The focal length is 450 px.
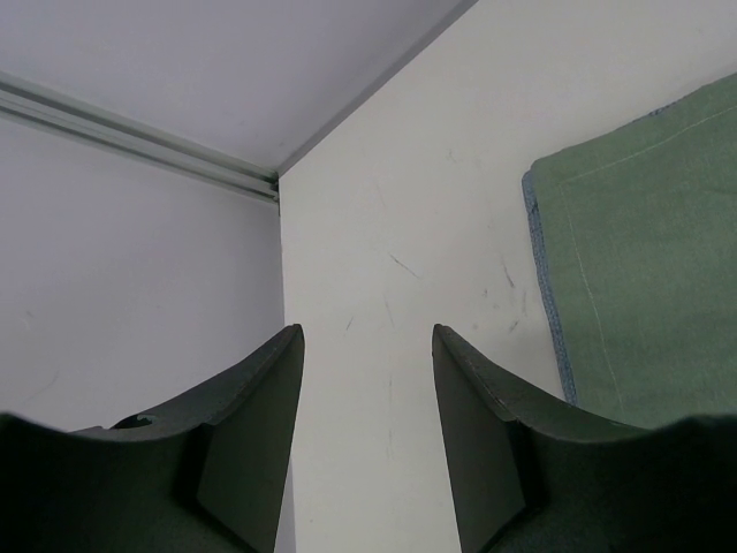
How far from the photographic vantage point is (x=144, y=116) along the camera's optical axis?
479mm

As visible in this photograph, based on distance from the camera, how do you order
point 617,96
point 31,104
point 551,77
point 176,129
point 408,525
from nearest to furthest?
point 617,96 → point 551,77 → point 408,525 → point 31,104 → point 176,129

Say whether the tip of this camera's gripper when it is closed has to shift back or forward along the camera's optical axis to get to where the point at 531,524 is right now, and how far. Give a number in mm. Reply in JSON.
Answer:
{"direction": "back", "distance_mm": 85}

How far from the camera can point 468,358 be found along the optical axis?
0.11 meters

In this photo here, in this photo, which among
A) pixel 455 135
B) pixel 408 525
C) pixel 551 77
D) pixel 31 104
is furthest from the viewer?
pixel 31 104

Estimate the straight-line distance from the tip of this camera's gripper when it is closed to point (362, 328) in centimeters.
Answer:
24.1

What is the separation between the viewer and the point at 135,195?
48.3 centimetres

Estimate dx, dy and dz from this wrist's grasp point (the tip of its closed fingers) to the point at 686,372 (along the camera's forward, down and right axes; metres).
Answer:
(0.057, 0.024, 0.148)

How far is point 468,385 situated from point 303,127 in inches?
18.83

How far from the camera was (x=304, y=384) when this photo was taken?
1.442 feet

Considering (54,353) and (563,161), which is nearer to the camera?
(563,161)

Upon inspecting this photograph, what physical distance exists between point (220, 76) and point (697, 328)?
0.44 m

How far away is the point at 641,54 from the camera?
25.0cm

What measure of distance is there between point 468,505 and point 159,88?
482mm

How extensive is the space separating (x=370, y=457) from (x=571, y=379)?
0.18 meters

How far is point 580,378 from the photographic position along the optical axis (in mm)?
242

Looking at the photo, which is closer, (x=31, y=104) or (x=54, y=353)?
(x=54, y=353)

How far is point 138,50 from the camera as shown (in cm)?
40.3

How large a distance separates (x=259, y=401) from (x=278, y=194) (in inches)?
20.87

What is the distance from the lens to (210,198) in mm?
545

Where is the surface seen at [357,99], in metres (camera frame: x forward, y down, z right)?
(0.471, -0.192, -0.014)

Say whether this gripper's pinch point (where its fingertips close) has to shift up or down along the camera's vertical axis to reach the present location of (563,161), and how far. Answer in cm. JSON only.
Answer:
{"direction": "up", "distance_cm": 8.9}

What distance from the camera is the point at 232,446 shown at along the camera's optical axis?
0.08m

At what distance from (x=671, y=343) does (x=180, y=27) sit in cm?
43.2

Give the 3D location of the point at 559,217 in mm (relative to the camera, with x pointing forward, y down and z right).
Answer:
(263, -39, 110)

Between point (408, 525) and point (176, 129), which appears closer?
point (408, 525)

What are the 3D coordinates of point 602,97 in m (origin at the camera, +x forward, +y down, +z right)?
(0.263, -0.109, 0.136)
